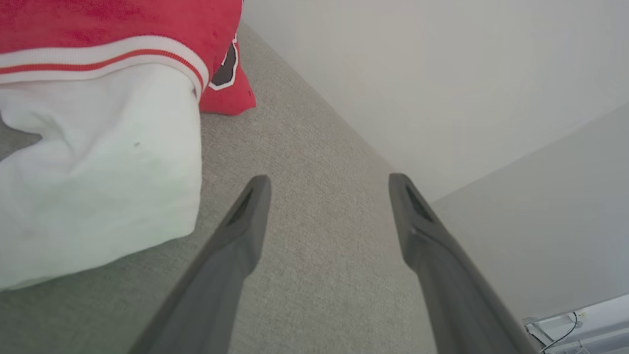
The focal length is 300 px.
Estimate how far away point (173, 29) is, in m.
0.16
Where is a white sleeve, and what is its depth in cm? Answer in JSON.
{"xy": [98, 179], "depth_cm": 12.7}
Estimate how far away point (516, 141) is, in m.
0.65
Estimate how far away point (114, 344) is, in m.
0.12
